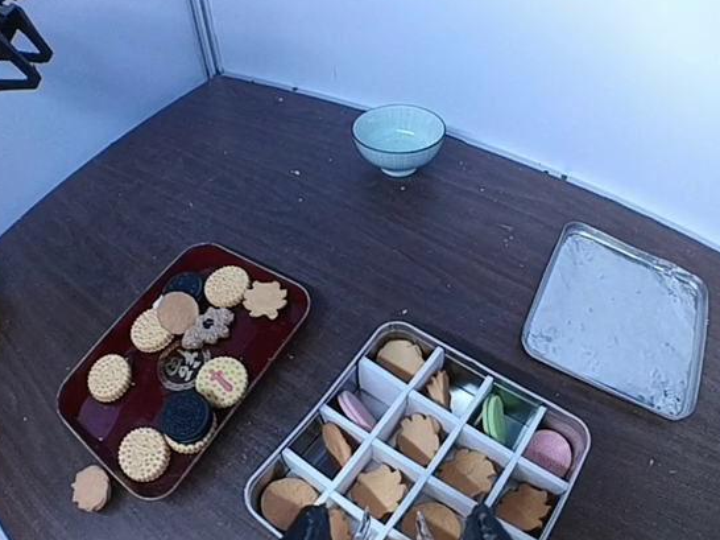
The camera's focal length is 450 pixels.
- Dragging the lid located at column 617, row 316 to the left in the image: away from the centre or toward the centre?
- Toward the centre.
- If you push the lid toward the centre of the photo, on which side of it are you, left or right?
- Right.
